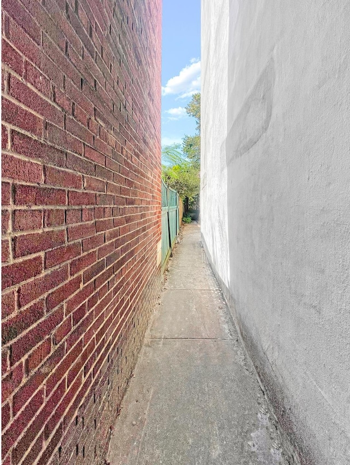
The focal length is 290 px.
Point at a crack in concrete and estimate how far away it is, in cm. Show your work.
Pixel: (194, 339)
Endpoints: (145, 338), (230, 339)
Size in pixels = √((230 − 145)² + (339 − 338)²) = 85 px
Actual size ≈ 87.1 cm
Depth = focal length × actual size / size in pixels = 290 × 87.1 / 85 = 297.2 cm
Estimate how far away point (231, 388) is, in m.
2.329
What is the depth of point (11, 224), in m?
1.127
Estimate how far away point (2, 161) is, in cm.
109.6
